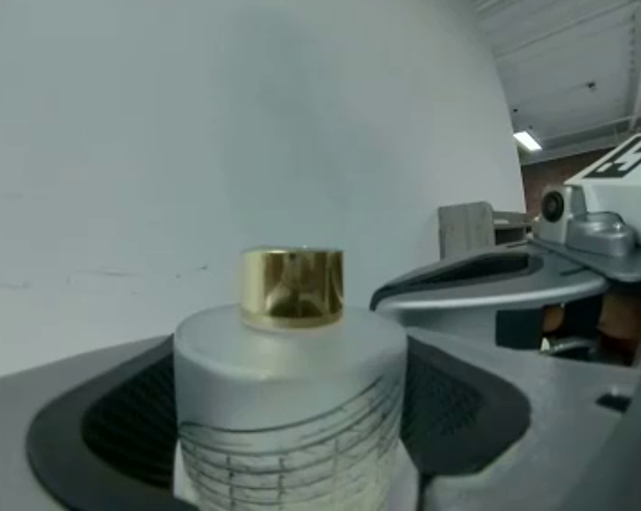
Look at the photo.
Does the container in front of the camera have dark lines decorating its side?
Yes, dark curved lines run across its side.
What's the z-distance of the short gold cylindrical cap located at column 293, row 285 from the camera, in centimetres? Just the number.
7.2
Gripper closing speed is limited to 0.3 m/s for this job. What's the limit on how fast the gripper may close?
0.3 m/s
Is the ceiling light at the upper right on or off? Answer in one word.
On
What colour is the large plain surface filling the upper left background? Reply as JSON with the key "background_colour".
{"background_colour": "white"}
Distance of pixel column 358, row 273 from the lens, in centimetres? Just the number.
48.6
